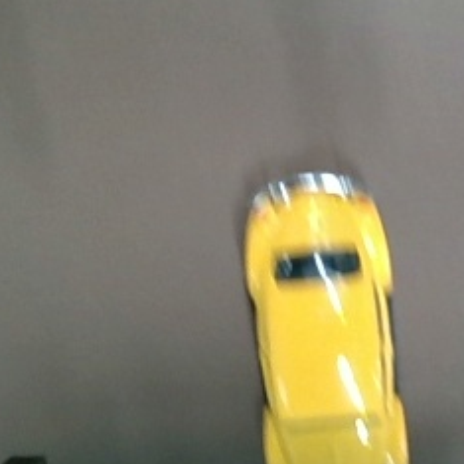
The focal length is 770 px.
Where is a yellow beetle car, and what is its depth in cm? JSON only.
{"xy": [318, 265], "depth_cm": 21.7}
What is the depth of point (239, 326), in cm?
25.7
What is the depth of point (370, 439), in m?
0.223
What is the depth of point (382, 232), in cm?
23.4
